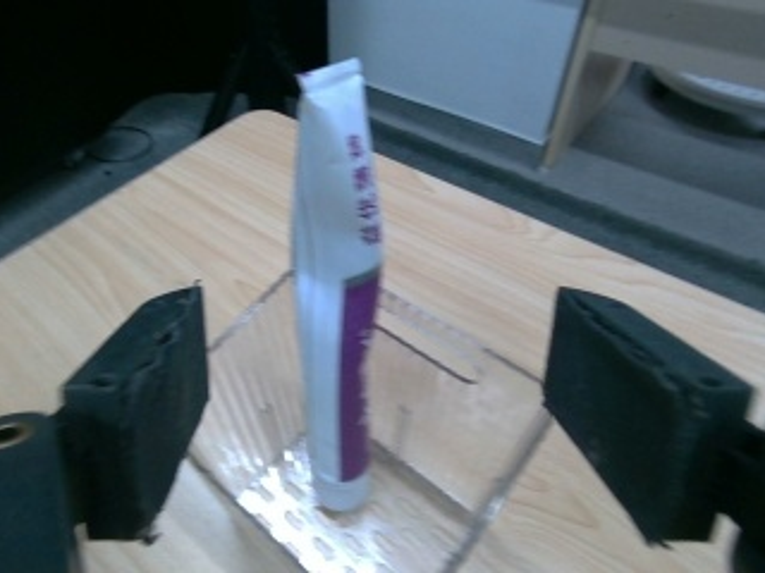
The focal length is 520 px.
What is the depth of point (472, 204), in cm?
40.9
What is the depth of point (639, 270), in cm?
35.3
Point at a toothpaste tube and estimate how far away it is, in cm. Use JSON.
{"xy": [335, 208], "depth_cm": 17.0}
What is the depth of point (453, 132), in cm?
149.2
